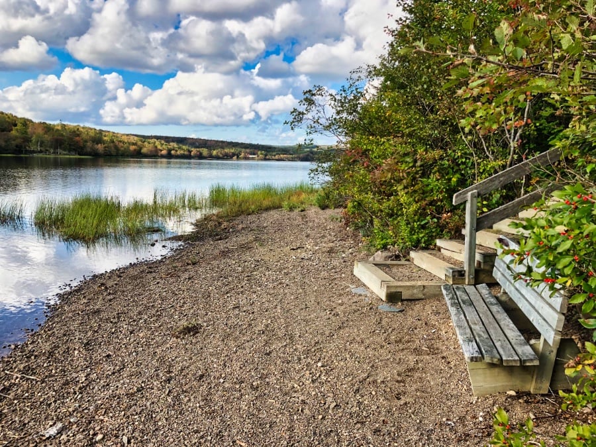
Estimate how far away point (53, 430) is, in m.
2.97
